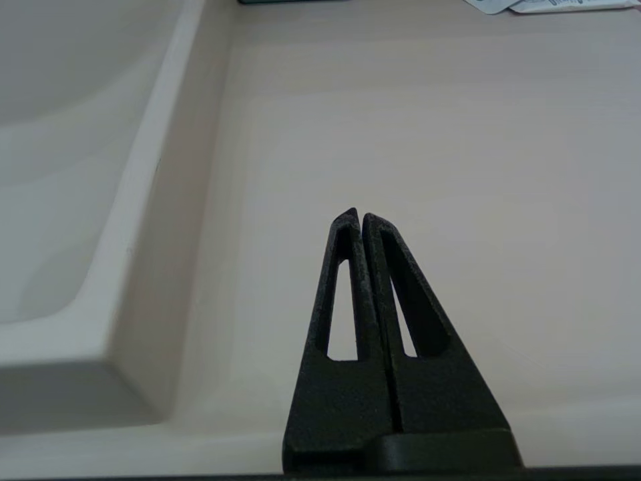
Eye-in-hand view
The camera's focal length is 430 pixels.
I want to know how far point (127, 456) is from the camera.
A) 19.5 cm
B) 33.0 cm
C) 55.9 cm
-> A
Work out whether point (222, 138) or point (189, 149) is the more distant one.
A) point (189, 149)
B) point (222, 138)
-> B
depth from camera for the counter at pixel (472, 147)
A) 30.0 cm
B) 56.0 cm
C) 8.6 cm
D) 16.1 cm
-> A
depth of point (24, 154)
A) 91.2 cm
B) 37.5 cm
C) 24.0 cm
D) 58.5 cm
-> B
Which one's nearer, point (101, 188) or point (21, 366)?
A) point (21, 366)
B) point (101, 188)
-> A
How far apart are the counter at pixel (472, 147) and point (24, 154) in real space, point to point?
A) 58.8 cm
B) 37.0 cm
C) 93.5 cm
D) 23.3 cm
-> B
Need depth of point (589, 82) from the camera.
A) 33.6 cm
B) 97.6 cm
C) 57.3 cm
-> A
